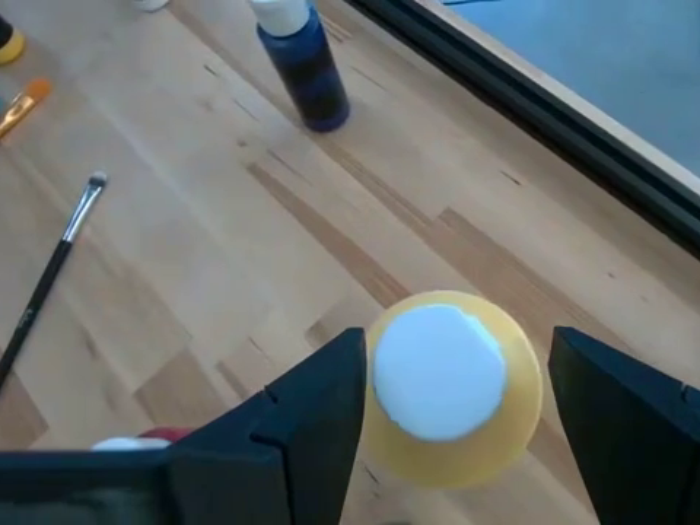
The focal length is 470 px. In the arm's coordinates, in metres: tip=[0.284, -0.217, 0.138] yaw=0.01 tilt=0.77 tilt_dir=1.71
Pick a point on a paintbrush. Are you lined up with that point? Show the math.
Paintbrush: pixel (98, 181)
Spot straight below the gripper: (466, 343)
Offset right in the image ~ -0.250 m
Offset up in the image ~ 0.151 m
Image right, in the arm's axes = (cos(yaw), sin(yaw)) = (cos(0.01), sin(0.01)) = (1.000, 0.010)
Image up, in the arm's axes = (-sin(yaw), cos(yaw)) = (-0.010, 1.000)
Move = offset right * image right + offset up * image up = -0.250 * (1.000, 0.010) + 0.151 * (-0.010, 1.000) = (-0.252, 0.148) m
Target = tip + move = (0.284, -0.217) + (-0.252, 0.148) = (0.032, -0.069) m
Distance to move = sqrt((-0.252)**2 + 0.148**2) = 0.292 m
Lined up (within 0.02 m)? 0.292 >= 0.02, so no
